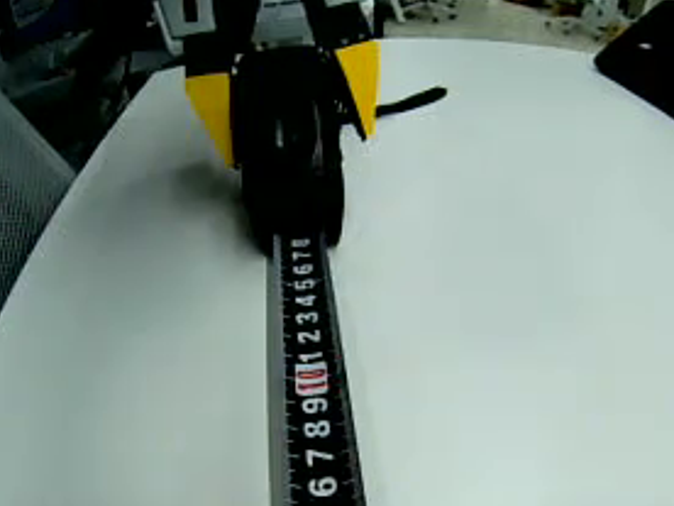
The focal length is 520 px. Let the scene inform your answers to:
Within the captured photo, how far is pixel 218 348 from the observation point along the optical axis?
193 millimetres

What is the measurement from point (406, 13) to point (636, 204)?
13.188 ft

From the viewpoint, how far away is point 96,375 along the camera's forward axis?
0.187 metres

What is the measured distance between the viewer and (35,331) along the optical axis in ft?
0.701

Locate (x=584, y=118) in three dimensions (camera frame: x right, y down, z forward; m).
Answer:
(0.186, -0.115, 0.362)

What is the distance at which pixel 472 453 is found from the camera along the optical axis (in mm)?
150

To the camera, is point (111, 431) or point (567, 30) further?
point (567, 30)

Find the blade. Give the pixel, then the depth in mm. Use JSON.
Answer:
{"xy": [313, 497], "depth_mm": 129}

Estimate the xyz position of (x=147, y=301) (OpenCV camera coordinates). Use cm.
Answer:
(-8.4, 1.9, 22.0)

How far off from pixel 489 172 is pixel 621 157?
0.108 meters

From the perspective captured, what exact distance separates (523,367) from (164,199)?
0.215 meters

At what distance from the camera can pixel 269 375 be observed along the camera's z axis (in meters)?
0.177

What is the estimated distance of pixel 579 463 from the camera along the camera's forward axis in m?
0.144

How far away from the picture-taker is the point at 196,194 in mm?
289

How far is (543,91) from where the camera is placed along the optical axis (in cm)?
40.3

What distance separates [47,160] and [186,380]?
28.8 cm

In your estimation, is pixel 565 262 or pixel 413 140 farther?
pixel 413 140

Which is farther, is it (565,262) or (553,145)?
(553,145)
